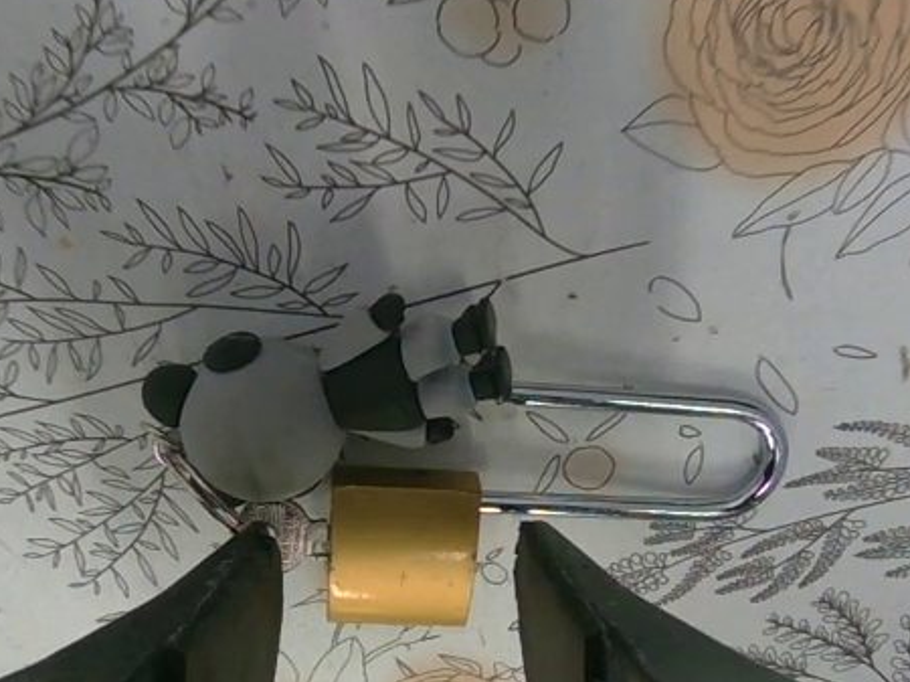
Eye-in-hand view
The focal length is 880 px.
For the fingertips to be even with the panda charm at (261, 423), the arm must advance 0.8 cm.
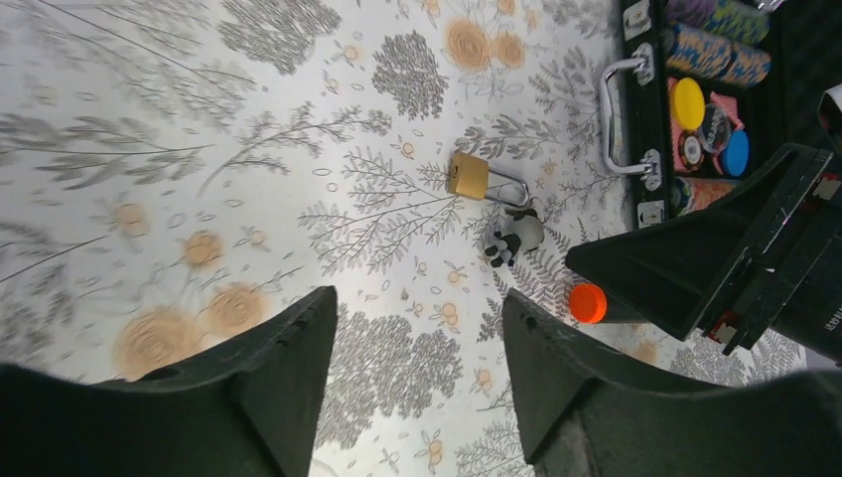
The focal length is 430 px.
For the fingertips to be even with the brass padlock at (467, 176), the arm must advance 15.1 cm.
